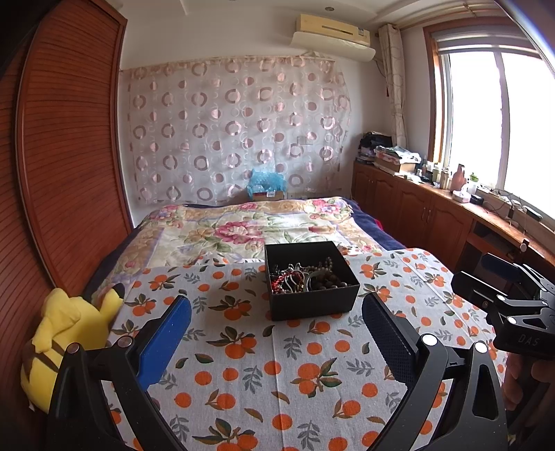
[request] How far is the orange-print cloth at (278, 364) from the floral quilt at (250, 229)?
(A) 0.484m
(B) 0.992m
[reply] (B)
[request] How far is the black open box at (314, 305) from the spot at pixel (197, 301)?
(A) 0.188m
(B) 0.326m
[reply] (A)
[request] How far is the spot at pixel (211, 394) from the spot at pixel (250, 58)?
(A) 0.710m
(B) 1.275m
(C) 2.291m
[reply] (C)
[request] How far is the spot at pixel (435, 282) from the spot at pixel (414, 336)?
(A) 0.403m
(B) 0.580m
[reply] (A)
[request] How far is the spot at pixel (394, 100) from the spot at pixel (280, 75)?
(A) 0.698m
(B) 1.158m
[reply] (B)
